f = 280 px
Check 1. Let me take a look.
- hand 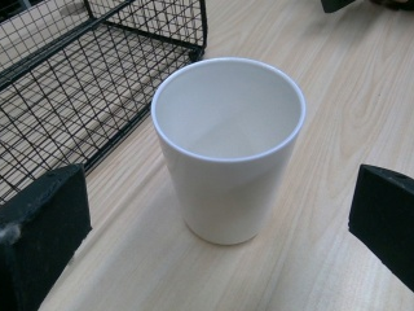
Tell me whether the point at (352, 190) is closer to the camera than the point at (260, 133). No
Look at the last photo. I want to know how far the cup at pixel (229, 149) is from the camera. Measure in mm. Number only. 201
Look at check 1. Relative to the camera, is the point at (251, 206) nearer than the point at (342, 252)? Yes
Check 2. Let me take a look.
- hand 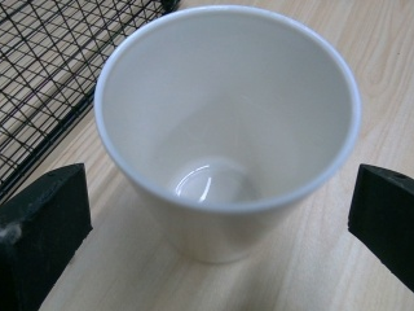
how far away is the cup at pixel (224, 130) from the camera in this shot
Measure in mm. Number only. 151
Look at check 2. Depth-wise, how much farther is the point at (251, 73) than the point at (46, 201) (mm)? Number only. 50
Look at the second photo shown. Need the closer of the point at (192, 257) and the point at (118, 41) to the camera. point at (192, 257)
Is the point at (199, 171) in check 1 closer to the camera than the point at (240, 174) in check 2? Yes
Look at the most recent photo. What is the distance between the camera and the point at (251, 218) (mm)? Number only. 67
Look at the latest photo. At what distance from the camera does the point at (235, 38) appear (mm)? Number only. 103
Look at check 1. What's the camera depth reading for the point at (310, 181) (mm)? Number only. 223
